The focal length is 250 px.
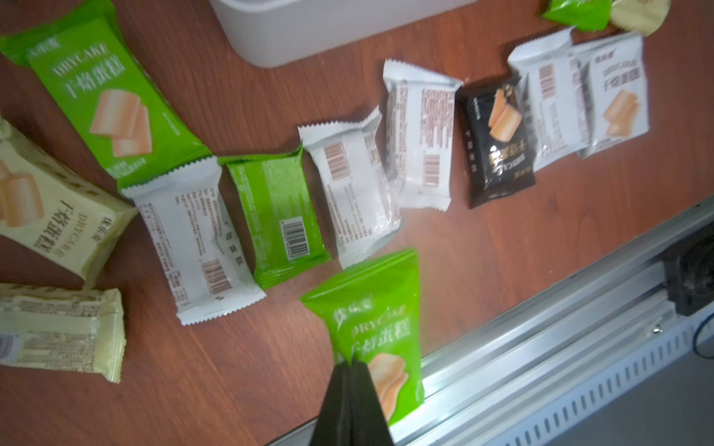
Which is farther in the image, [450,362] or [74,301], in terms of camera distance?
[450,362]

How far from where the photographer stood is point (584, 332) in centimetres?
23.9

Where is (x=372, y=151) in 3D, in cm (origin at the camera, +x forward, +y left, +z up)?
(15.8, -1.3, 4.5)

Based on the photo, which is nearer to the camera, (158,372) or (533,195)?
(158,372)

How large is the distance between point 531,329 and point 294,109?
269 millimetres

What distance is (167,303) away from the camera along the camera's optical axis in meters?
0.170

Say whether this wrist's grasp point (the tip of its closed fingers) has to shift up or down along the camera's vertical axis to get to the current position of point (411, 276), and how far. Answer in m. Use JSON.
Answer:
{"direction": "up", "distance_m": 0.033}

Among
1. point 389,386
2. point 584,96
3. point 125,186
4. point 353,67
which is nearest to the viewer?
point 389,386

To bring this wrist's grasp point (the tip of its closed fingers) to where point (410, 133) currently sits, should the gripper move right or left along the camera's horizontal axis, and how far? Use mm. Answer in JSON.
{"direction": "right", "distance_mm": 39}

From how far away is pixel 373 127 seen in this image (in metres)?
0.160

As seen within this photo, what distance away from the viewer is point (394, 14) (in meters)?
0.148

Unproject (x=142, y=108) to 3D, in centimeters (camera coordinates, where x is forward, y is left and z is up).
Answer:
(13.4, 11.3, 6.0)

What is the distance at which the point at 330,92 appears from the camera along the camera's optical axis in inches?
6.62

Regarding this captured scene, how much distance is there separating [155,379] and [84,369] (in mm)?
40

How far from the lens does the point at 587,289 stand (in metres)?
0.234

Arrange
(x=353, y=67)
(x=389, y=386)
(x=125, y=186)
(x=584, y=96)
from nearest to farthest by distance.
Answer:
(x=389, y=386) → (x=125, y=186) → (x=353, y=67) → (x=584, y=96)

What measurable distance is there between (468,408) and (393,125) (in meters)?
0.238

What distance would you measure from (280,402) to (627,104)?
347mm

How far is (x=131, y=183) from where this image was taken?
14.1cm

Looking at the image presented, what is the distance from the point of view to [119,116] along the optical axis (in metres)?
0.133

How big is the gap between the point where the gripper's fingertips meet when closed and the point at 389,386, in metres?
0.016

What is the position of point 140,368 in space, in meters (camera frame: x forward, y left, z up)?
(0.173, 0.147, -0.092)

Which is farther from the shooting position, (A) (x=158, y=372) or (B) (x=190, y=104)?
(A) (x=158, y=372)

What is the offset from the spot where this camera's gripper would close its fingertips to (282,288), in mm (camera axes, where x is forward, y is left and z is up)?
(86, 51, 9)

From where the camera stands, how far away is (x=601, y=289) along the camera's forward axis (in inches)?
9.36

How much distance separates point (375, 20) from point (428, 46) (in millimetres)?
50

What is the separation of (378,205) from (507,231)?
12.5 centimetres
